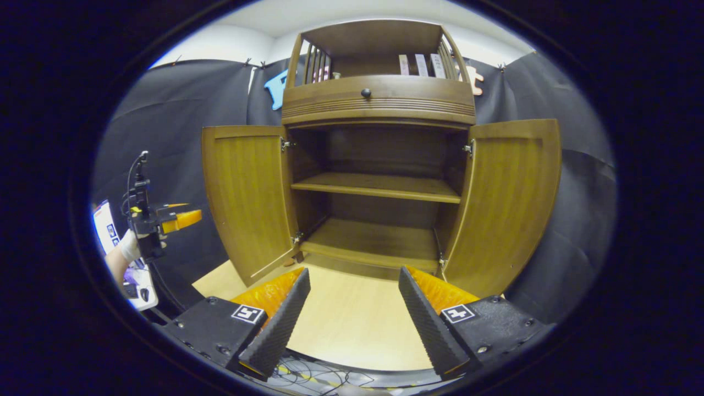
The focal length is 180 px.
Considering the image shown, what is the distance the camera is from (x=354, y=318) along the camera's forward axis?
36.9 centimetres

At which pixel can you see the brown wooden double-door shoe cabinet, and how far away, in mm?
(379, 182), 502 mm

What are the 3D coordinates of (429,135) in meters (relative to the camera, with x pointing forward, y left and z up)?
(0.572, -0.284, 0.285)

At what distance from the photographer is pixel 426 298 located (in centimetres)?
8.9

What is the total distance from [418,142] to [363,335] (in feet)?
2.369

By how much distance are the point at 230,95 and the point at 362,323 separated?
48.04 inches

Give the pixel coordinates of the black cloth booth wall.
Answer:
[555,219]

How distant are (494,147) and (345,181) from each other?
0.398 meters

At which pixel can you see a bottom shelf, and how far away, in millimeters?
(371, 239), 617 millimeters

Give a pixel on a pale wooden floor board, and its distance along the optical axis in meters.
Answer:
[352,319], 0.365 meters

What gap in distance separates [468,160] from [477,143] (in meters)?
0.059

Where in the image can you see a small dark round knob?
(365,93)

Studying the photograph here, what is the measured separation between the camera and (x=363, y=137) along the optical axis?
2.124ft

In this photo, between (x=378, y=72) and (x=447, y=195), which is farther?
(x=378, y=72)

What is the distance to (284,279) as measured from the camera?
117mm

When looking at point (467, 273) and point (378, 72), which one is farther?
point (378, 72)

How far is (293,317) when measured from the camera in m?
0.088

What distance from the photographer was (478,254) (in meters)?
0.260

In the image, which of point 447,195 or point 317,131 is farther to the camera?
point 317,131

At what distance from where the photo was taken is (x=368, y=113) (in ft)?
1.127

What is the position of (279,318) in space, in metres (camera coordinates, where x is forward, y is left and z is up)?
(0.069, 0.041, -0.072)

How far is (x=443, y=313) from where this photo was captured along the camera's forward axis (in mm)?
65
